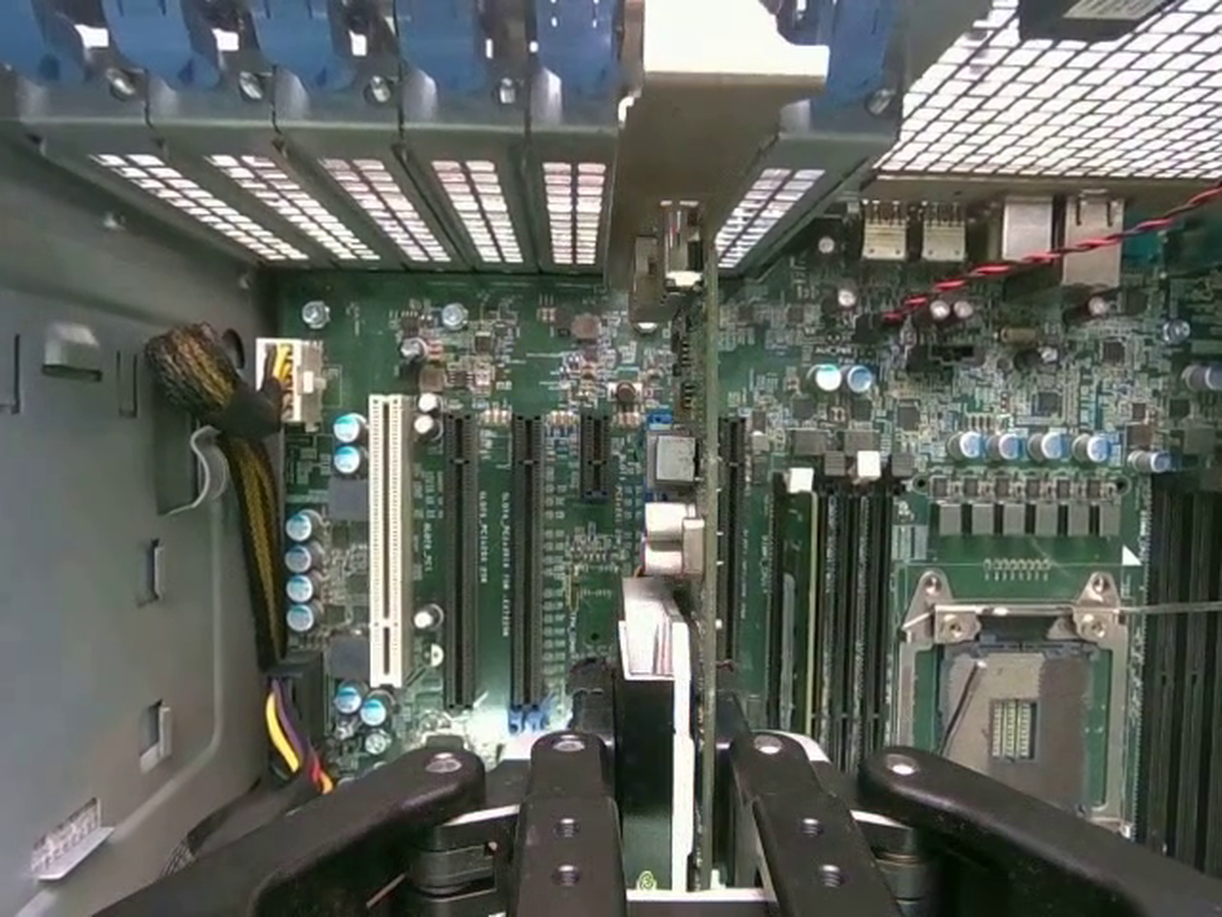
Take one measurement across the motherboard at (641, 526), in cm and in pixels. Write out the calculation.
Actual span ≈ 27.5 cm
Edge pixels: (287, 518), (1165, 539)
Span in the image = √((1165 − 287)² + (539 − 518)²) = 878 px
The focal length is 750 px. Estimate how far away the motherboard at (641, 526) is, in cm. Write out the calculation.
Distance = focal length × actual span ÷ span in the image = 750 × 27.5 ÷ 878 = 23.5 cm
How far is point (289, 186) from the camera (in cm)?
14.9
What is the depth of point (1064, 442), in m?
0.238
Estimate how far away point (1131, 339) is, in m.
0.238
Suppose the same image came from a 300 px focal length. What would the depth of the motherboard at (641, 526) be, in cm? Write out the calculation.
Distance = focal length × actual span ÷ span in the image = 300 × 27.5 ÷ 878 = 9.4 cm
